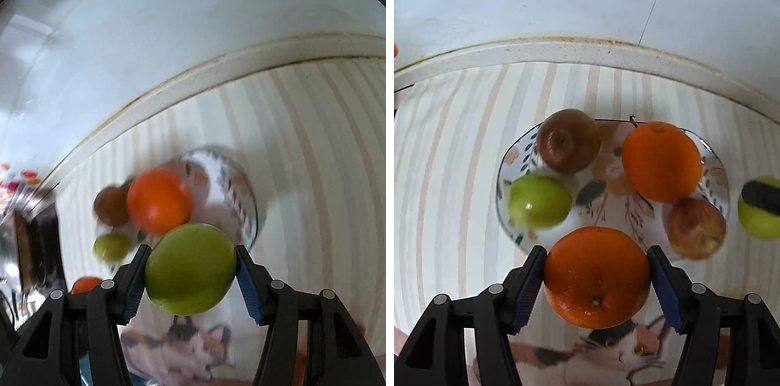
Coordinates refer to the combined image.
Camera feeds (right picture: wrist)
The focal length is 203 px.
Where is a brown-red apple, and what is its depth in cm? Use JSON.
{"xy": [568, 141], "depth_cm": 17.0}
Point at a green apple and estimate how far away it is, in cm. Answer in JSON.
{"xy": [539, 201], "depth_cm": 16.7}
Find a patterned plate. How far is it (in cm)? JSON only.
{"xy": [716, 169], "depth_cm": 22.8}
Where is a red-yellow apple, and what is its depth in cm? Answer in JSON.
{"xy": [695, 227], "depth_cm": 16.4}
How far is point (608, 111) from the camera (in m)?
0.253
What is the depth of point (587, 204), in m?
0.223
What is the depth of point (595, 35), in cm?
21.8
